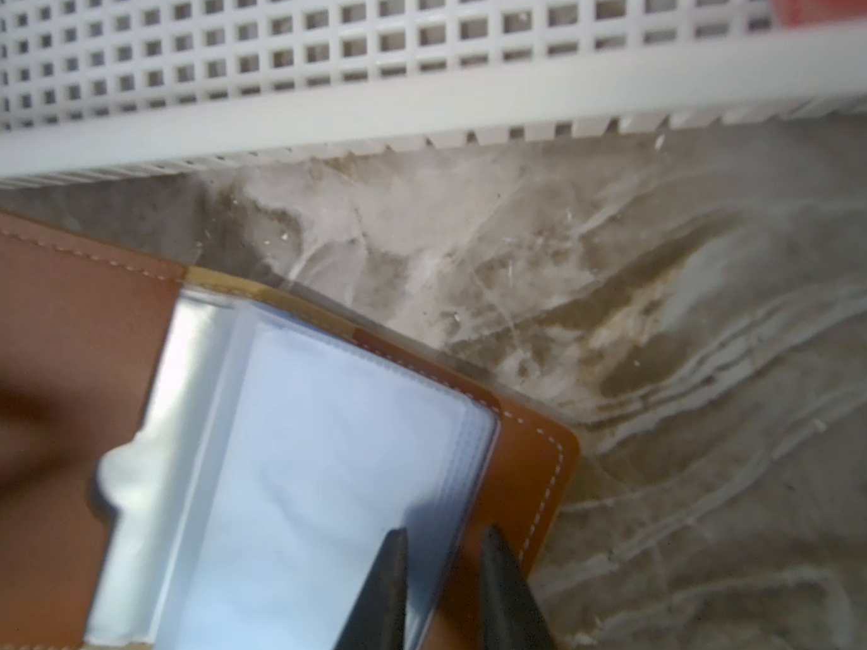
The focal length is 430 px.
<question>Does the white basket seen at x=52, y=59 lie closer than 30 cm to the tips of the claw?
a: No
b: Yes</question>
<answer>b</answer>
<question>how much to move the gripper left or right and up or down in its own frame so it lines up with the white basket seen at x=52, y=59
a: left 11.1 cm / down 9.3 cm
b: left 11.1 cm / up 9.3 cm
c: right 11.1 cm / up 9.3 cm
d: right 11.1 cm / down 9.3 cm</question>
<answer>b</answer>
